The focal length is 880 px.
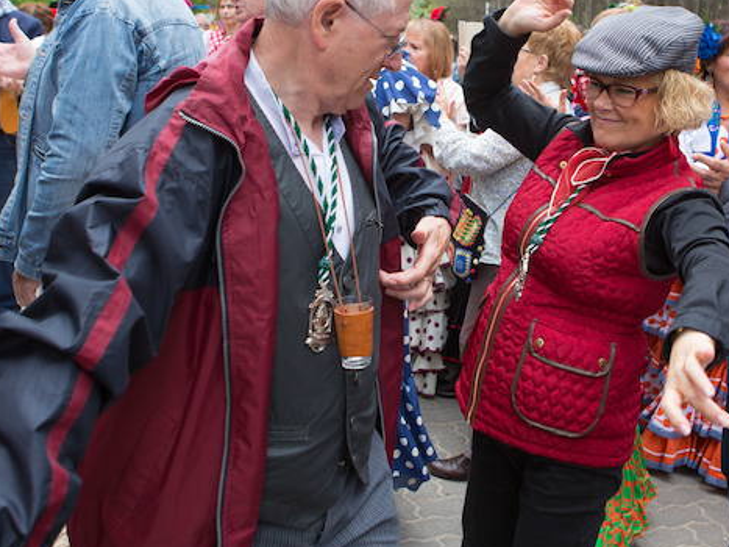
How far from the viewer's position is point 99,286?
52.0 inches

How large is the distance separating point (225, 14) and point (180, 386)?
5.06m

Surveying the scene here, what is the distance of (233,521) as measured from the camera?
160 cm

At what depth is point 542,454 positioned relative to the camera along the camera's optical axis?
2.29 metres

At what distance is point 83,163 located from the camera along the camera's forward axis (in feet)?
9.29

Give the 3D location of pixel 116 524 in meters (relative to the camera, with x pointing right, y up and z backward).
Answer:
(-0.43, -0.44, -1.63)

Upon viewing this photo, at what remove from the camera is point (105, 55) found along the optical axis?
2.88 m

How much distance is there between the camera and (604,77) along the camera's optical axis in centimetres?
218

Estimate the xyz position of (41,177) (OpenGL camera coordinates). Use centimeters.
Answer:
(-99, 30, -282)

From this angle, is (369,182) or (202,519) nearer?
(202,519)

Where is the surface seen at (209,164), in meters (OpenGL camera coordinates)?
(-0.25, 0.18, -1.49)

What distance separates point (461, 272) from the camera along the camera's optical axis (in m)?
4.62

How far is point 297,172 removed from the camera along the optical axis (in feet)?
5.41

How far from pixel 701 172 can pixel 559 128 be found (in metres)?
0.46

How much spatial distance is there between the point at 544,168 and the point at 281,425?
1165 millimetres

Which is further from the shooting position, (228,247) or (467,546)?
(467,546)

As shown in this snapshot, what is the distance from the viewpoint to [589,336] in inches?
87.7

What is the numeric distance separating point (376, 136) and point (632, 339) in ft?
2.80

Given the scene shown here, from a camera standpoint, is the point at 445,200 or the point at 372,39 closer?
the point at 372,39

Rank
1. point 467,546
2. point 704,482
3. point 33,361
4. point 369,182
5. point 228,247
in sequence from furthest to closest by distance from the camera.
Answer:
1. point 704,482
2. point 467,546
3. point 369,182
4. point 228,247
5. point 33,361

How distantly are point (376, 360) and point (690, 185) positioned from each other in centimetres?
93

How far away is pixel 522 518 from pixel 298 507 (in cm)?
86

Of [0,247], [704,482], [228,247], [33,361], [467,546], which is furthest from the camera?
[704,482]
